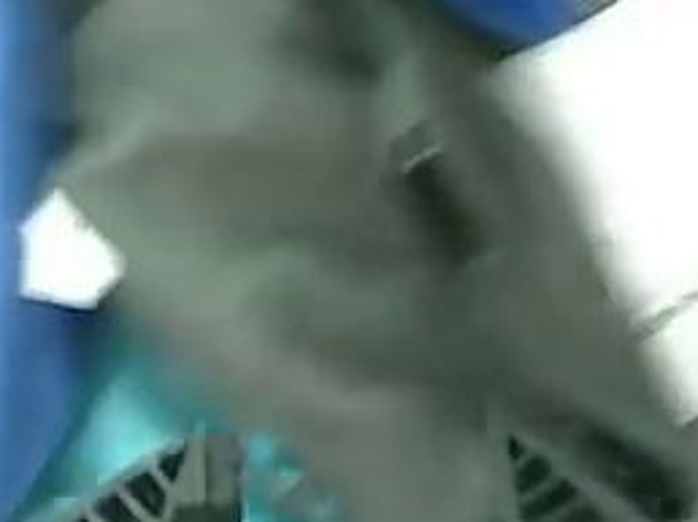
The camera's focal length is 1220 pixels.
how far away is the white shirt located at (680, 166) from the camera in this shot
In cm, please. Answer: 28 cm.
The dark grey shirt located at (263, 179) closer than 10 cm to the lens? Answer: No.
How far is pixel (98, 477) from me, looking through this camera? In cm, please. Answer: 24 cm.
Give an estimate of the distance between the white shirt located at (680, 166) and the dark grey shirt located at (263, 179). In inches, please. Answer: 4 in.
